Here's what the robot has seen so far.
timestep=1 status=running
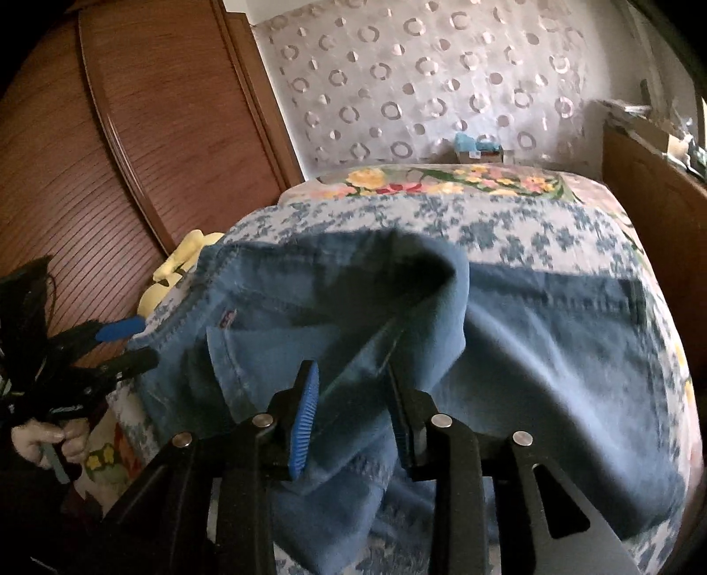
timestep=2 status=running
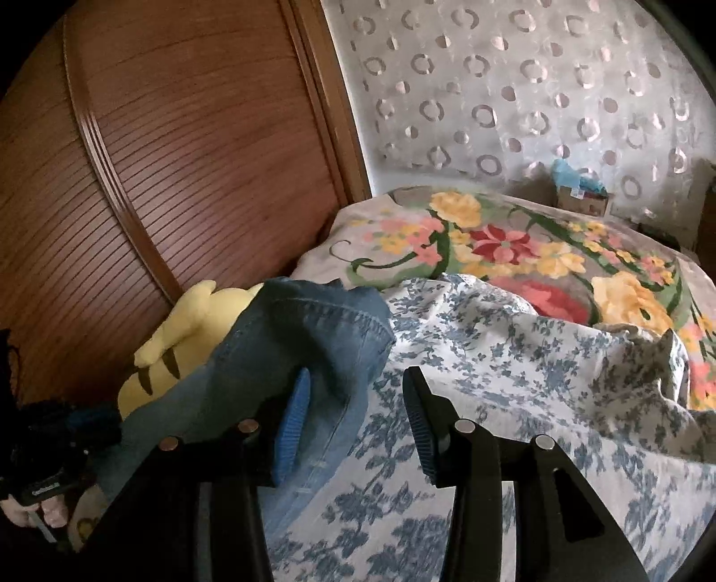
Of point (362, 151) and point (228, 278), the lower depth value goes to point (228, 278).
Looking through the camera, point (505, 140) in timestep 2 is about one thousand one hundred ninety-six millimetres away.
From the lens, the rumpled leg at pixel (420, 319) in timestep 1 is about one hundred forty-seven millimetres away.
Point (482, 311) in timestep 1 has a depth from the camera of one hundred ninety-six millimetres.
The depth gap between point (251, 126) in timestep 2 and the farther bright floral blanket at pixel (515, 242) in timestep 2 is one hundred thirty millimetres.
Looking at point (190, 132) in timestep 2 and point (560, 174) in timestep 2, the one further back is point (560, 174) in timestep 2.
